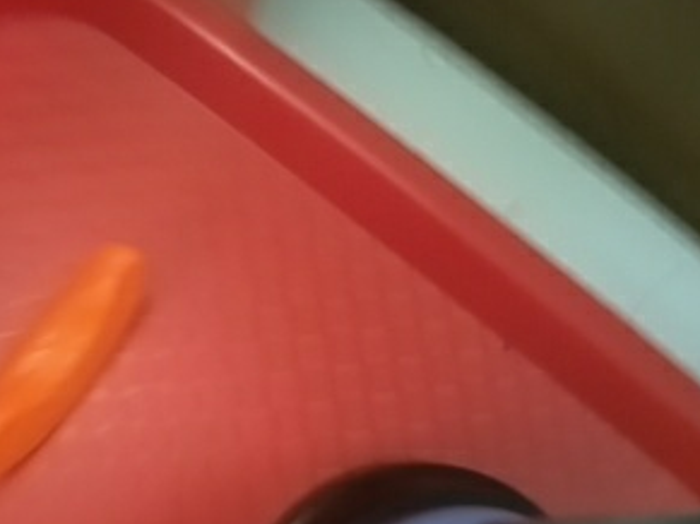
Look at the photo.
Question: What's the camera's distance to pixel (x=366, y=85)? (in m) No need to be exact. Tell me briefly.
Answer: The estimated depth of pixel (x=366, y=85) from the camera is 0.23 m.

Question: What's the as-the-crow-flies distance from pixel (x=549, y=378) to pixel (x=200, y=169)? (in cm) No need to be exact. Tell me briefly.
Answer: A straight line from pixel (x=549, y=378) to pixel (x=200, y=169) would be 10 cm long.

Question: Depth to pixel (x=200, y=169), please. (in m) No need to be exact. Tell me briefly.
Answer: From where the picture was taken, pixel (x=200, y=169) is about 0.20 m away.

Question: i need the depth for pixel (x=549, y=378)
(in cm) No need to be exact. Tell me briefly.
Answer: Pixel (x=549, y=378) sits 22 cm from the camera.

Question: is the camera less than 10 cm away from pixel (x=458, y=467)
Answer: No

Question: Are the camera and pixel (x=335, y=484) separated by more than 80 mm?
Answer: Yes

